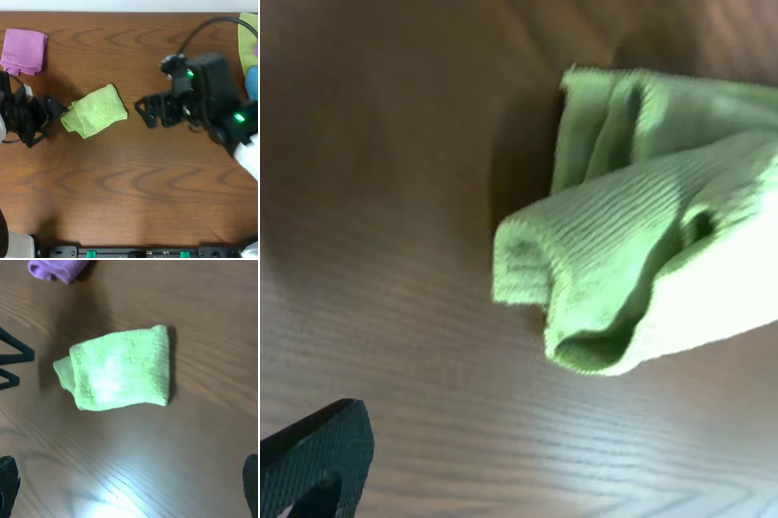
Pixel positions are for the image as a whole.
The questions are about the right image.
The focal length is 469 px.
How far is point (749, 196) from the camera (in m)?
0.15
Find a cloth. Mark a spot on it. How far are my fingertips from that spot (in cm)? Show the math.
Where the fingertips would meet: at (575, 425), depth ≈ 9.5 cm
Cloth: at (676, 274), depth ≈ 15.3 cm
Forward = object depth - fingertip depth = 15.3 - 9.5 = 5.8 cm
Right of the fingertips ≈ 3.3 cm
Down from the fingertips ≈ -2.9 cm
Straight-line distance = √(forward² + right² + down²) = √(5.8² + 3.3² + (-2.9)²) = 7.3 cm
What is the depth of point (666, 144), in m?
0.17
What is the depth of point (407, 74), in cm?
13.1
